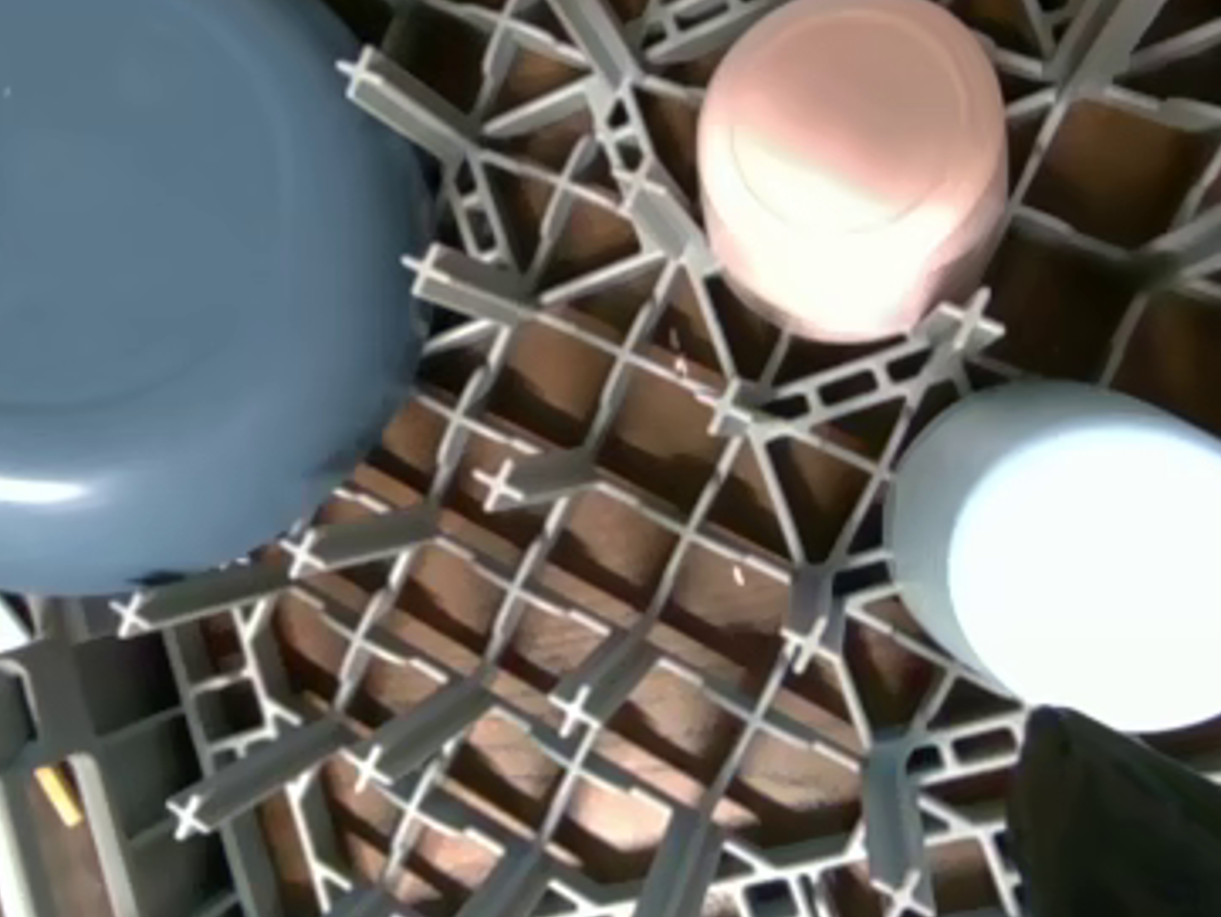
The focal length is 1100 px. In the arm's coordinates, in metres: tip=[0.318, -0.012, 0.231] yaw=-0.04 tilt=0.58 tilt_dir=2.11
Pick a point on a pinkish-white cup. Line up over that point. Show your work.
Pinkish-white cup: pixel (850, 133)
Going straight down, the gripper lands at: (732, 563)
Offset right in the image ≈ 0.033 m
Offset up in the image ≈ 0.092 m
Image right, in the arm's axes = (cos(yaw), sin(yaw)) = (cos(-0.04), sin(-0.04)) = (0.999, -0.040)
Image up, in the arm's axes = (-sin(yaw), cos(yaw)) = (0.040, 0.999)
Move = offset right · image right + offset up · image up = 0.033 · (0.999, -0.040) + 0.092 · (0.040, 0.999) = (0.037, 0.091) m
New position = tip + move = (0.318, -0.012) + (0.037, 0.091) = (0.355, 0.079) m
Length of the move = √(0.037² + 0.091²) = 0.098 m
Lined up already (within 0.02 m)? 0.098 ≥ 0.02, so no
